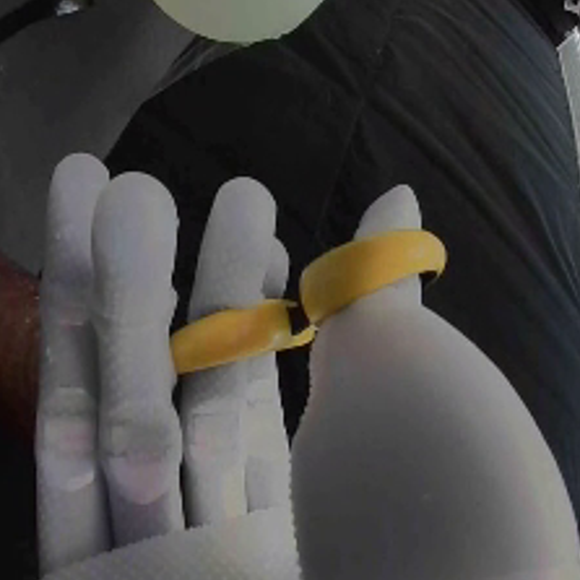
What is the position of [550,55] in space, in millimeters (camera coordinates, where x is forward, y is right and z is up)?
(1907, 1816, 1401)

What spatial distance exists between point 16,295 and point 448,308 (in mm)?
1018

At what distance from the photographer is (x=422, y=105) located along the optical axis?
1129 mm

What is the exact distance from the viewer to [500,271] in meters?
1.105

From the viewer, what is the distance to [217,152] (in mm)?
782

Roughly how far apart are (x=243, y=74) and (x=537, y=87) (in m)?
1.796

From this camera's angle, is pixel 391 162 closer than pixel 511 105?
Yes

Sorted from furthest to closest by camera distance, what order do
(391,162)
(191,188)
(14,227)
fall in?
1. (391,162)
2. (191,188)
3. (14,227)

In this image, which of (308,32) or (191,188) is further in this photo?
(308,32)

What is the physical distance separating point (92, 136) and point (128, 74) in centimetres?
6.6

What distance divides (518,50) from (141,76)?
221.1cm

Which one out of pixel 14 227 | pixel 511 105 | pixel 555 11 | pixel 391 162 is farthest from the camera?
pixel 555 11

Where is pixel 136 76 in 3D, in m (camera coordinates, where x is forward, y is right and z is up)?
(0.344, -0.168, 0.191)

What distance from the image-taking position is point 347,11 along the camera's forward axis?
111.2cm

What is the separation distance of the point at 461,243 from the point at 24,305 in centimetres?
114.1

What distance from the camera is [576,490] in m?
0.973

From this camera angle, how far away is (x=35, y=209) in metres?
0.257

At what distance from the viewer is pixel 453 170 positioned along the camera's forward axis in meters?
1.117

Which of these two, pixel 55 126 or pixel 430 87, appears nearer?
pixel 55 126

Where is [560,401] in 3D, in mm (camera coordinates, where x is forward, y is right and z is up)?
(1078, 1050, -319)

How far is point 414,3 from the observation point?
130.8cm

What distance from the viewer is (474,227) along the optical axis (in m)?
1.097

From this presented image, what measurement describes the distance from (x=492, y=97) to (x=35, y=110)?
1.704m
